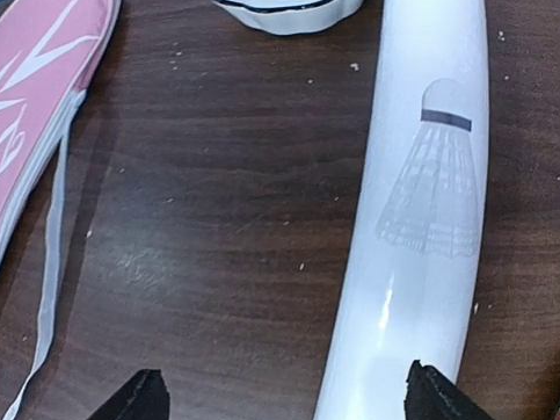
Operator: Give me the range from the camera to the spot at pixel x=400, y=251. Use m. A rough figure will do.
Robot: Depth: 0.16 meters.
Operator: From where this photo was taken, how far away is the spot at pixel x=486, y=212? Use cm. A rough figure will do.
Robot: Somewhere near 22 centimeters.
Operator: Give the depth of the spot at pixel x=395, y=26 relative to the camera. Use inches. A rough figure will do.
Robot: Looks like 8 inches.
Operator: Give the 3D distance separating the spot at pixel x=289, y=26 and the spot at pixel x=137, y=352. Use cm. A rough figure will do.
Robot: Looks like 24 centimeters.
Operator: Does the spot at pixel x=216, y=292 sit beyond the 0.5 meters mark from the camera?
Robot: No.
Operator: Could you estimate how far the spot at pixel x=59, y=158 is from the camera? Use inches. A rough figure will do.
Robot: Approximately 11 inches.
